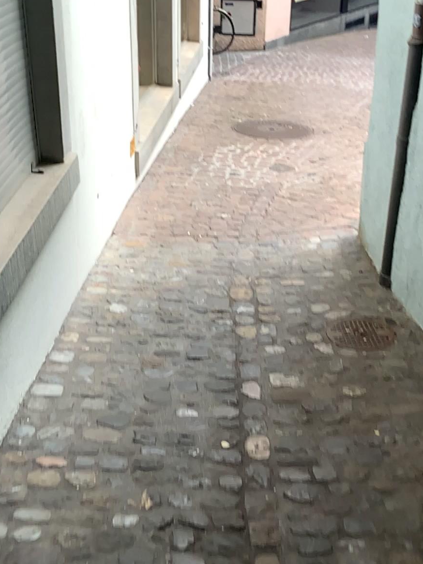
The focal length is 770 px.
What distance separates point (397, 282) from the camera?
350cm

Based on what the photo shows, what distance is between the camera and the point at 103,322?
3258mm

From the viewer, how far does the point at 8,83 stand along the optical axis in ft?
8.78

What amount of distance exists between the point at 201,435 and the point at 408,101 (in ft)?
5.70

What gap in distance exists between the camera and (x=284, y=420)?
264 centimetres

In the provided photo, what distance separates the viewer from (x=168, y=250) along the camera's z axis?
13.4 feet

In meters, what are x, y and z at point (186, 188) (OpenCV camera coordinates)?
(-0.16, -0.61, 4.96)

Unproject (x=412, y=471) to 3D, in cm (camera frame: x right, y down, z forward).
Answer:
(60, 57, 236)

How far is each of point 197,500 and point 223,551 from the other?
0.70ft

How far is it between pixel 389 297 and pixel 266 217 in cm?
122

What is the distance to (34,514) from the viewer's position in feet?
7.07

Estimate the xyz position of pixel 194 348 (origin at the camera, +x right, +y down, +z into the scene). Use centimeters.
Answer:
(-7, 26, 311)

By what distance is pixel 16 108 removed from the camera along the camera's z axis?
2770 mm

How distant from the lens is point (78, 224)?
3334mm

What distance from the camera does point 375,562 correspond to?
2.04 meters

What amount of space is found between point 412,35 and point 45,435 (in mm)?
2171
